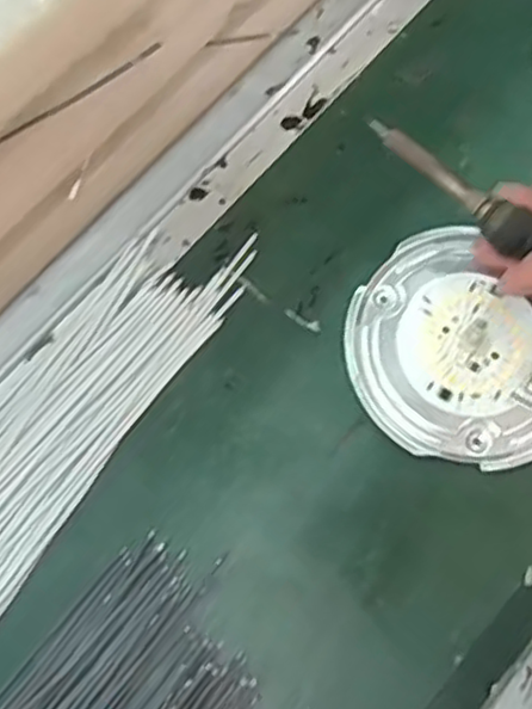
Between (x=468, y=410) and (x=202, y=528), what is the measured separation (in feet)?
0.398

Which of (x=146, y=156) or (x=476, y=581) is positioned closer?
(x=476, y=581)

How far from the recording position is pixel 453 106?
14.63 inches

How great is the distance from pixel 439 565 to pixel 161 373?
0.140 meters

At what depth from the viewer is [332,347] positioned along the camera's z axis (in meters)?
0.346

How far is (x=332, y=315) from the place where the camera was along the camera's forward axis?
35.1cm

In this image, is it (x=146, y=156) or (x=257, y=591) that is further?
(x=146, y=156)

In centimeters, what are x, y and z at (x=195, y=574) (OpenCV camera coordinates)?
(-2.7, 8.6, 32.5)

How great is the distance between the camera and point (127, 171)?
0.364 metres

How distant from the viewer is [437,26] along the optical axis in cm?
38.7

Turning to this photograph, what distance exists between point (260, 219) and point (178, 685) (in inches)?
7.77

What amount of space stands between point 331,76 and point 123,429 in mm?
199

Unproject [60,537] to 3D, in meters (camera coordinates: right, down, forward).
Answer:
(-0.082, 0.072, 0.332)

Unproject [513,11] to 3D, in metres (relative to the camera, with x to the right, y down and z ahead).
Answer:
(0.131, -0.181, 0.388)

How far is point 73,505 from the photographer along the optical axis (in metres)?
0.334

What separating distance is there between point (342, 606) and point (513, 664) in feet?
0.225

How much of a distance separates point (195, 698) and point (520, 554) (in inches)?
5.43

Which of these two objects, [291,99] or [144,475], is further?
[291,99]

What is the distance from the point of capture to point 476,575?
0.319m

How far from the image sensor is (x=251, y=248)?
1.187ft

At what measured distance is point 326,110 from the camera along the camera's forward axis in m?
0.378
